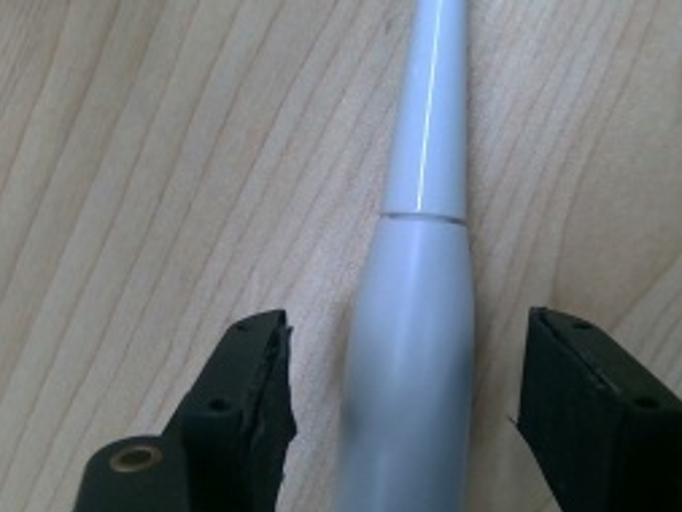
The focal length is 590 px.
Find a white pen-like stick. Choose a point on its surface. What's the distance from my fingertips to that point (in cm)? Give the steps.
Where the fingertips would meet: at (398, 362), depth ≈ 11.4 cm
White pen-like stick: at (411, 392), depth ≈ 9.2 cm
Forward = object depth − fingertip depth = 9.2 − 11.4 = -2.2 cm
Right of the fingertips ≈ 0.0 cm
Down from the fingertips ≈ 0.3 cm
Distance = √(forward² + right² + down²) = √((-2.2)² + 0.0² + 0.3²) = 2.2 cm
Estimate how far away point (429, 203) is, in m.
0.09
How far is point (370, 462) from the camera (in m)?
0.09
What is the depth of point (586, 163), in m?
0.11
